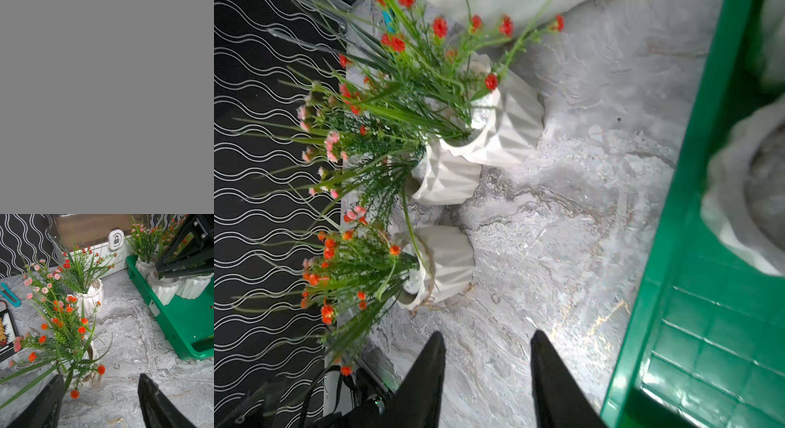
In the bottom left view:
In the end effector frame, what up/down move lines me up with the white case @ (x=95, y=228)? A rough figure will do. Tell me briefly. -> Should be 5 in up.
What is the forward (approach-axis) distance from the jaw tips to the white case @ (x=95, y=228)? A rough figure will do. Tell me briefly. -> The white case @ (x=95, y=228): 13 in.
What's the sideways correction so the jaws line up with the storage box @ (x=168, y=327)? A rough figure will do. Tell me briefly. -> 7 in to the right, approximately.
